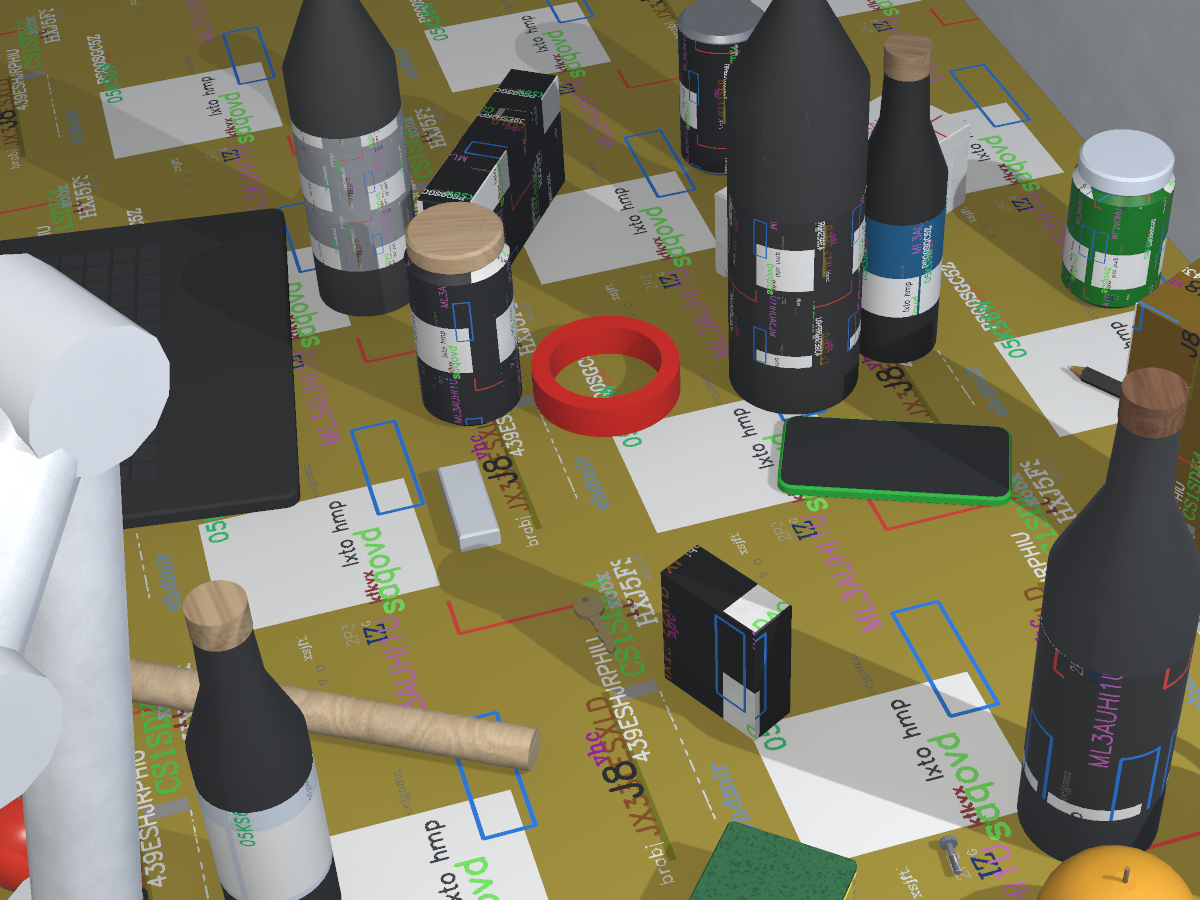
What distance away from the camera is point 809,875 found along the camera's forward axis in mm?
1118

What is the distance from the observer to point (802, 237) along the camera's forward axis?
134.6cm

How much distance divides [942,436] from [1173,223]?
52.9 centimetres

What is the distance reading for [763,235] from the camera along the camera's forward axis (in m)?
1.353

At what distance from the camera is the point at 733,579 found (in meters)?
1.203

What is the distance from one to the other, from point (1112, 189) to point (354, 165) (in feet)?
1.668

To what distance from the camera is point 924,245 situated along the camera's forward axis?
4.645ft

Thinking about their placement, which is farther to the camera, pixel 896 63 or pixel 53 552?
pixel 896 63

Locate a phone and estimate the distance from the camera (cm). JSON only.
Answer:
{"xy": [896, 461], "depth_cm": 139.0}

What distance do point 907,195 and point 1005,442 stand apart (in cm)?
17.2

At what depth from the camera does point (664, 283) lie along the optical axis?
155.8 centimetres

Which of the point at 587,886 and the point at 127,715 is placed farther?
the point at 587,886

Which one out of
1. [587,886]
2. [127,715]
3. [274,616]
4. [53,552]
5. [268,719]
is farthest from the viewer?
[274,616]

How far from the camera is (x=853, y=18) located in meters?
1.823

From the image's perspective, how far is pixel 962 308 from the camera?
4.985 feet

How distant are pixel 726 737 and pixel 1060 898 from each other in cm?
23.7

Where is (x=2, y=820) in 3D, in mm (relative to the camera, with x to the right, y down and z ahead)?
(-314, 195, 1139)

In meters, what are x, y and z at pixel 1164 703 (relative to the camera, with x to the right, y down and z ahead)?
(0.280, 0.126, 1.074)
